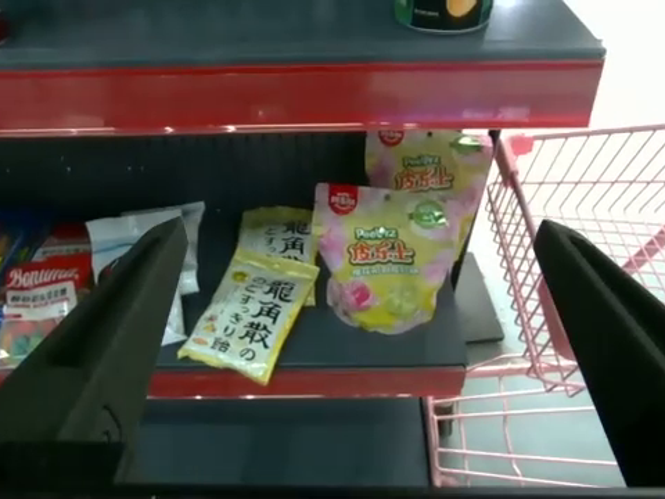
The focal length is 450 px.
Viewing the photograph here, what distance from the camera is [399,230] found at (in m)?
0.536

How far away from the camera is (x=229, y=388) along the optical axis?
0.596 metres

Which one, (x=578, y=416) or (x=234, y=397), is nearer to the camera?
(x=234, y=397)

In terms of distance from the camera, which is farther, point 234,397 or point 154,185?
point 154,185

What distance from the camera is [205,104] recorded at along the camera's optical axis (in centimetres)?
29.0

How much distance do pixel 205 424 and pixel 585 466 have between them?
78.6 cm

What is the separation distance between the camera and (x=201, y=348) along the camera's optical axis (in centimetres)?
59.0

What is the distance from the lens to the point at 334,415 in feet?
3.107

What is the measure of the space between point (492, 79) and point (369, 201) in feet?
0.863

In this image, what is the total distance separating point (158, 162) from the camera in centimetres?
70.8

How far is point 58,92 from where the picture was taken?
0.286 metres

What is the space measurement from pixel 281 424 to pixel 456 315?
1.579 feet

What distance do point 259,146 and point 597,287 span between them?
2.084 feet

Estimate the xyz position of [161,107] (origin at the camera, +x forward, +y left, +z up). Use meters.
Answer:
(0.291, 0.110, 0.091)

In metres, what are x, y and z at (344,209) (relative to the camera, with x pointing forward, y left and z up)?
(0.547, -0.013, 0.047)

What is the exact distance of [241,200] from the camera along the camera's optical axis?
2.502ft

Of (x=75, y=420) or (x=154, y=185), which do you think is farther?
(x=154, y=185)
